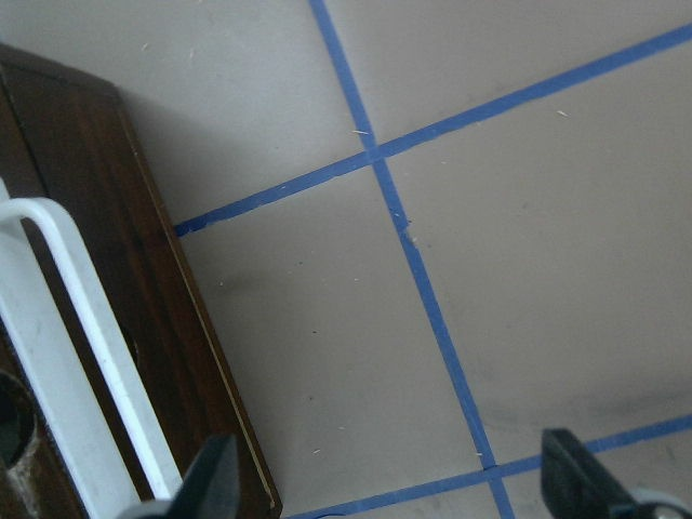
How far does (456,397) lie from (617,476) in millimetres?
123

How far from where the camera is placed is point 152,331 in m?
0.30

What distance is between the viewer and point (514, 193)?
33.3cm

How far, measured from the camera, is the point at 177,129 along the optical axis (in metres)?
0.36

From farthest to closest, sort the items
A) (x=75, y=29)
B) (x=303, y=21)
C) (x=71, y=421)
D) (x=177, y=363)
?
(x=75, y=29) → (x=303, y=21) → (x=177, y=363) → (x=71, y=421)

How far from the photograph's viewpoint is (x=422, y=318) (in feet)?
1.16

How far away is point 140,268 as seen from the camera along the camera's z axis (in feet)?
1.02

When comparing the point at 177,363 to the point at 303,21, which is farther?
the point at 303,21

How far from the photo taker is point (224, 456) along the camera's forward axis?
13.4cm

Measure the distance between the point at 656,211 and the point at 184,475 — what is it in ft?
1.09

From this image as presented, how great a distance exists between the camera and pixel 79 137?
296mm

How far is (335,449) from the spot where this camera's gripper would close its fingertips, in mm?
233

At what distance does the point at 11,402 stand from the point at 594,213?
1.098ft

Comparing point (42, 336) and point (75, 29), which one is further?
point (75, 29)

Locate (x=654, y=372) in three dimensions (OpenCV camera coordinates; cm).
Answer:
(20.6, 7.4, 33.5)

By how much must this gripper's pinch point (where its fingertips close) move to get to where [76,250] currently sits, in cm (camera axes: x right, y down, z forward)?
(-12.7, -6.3, 5.1)

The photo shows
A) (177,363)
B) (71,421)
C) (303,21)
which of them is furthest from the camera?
(303,21)

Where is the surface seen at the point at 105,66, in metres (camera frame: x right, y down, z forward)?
(-0.175, -0.141, 0.363)

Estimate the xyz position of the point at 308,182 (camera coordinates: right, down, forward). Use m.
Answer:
(-0.027, -0.056, 0.353)

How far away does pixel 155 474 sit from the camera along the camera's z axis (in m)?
0.22

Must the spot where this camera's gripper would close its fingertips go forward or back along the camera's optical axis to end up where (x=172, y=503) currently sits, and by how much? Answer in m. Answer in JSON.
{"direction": "back", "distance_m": 0.048}

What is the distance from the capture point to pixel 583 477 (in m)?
0.12

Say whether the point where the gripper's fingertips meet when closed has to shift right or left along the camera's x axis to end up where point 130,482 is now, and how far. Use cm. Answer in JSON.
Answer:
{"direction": "left", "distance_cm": 11.2}

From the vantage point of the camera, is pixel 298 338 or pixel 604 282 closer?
pixel 604 282

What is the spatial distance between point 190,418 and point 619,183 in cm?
31.0

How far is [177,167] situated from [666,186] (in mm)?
330

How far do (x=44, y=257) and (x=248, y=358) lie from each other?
0.17 meters
